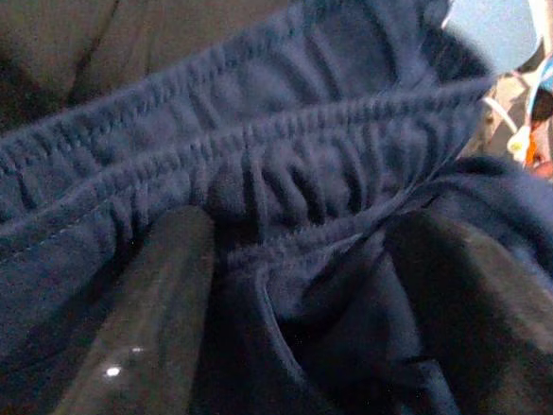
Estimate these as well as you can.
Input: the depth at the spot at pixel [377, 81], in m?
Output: 0.105 metres.
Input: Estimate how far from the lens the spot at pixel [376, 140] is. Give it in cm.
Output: 10.5 centimetres.
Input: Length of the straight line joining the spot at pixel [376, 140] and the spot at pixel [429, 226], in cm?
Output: 3.3 centimetres.
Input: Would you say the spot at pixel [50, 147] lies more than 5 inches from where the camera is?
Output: No.
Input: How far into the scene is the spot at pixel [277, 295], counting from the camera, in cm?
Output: 10.5 centimetres.
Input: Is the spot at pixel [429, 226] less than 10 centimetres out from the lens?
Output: Yes.
